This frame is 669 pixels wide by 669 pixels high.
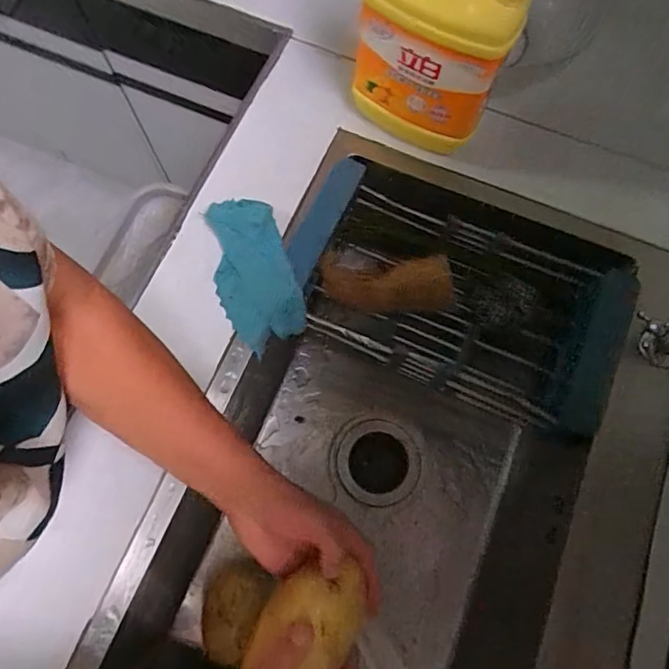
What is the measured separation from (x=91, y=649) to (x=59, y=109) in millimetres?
1101

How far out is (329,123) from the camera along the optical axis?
608 millimetres

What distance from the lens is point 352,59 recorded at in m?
0.62

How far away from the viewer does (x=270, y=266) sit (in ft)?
1.78

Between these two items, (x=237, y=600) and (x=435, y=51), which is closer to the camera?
(x=435, y=51)

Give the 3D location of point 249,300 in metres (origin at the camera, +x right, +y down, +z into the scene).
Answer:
(-0.089, -0.036, 0.536)

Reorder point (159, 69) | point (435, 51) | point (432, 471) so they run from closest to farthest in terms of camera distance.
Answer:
point (435, 51) → point (432, 471) → point (159, 69)

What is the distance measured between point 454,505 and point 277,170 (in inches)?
18.59

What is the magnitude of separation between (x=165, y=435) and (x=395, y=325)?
327 mm

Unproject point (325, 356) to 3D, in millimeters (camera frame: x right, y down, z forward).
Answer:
(-12, 32, 724)

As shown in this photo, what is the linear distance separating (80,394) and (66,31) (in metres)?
0.82

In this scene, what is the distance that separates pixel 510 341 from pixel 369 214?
9.18 inches

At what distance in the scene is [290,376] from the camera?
72.0 cm

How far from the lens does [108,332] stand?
1.159 ft

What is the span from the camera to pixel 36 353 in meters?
0.27

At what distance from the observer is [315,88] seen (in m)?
0.61

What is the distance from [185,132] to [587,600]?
1042 millimetres

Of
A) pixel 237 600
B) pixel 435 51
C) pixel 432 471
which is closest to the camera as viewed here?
pixel 435 51

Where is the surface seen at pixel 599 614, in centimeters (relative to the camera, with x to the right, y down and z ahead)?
(24.4, 25.8, 46.9)

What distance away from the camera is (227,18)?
66.9 cm

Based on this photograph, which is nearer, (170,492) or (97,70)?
(170,492)

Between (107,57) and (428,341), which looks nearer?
(428,341)

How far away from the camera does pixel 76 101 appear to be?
108.8 cm
